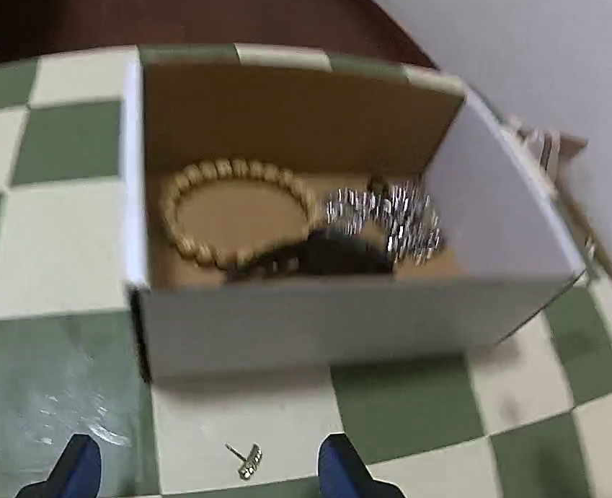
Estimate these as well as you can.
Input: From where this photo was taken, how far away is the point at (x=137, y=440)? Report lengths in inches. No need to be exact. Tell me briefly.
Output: Maybe 6 inches.
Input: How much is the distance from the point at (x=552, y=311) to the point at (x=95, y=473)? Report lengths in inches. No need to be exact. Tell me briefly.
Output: Looks like 11 inches.
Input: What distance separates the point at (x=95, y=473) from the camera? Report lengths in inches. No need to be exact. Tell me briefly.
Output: About 4 inches from the camera.
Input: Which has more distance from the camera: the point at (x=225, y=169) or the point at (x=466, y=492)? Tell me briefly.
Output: That would be the point at (x=225, y=169).
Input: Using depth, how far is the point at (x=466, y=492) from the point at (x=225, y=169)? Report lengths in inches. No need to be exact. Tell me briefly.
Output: Around 8 inches.
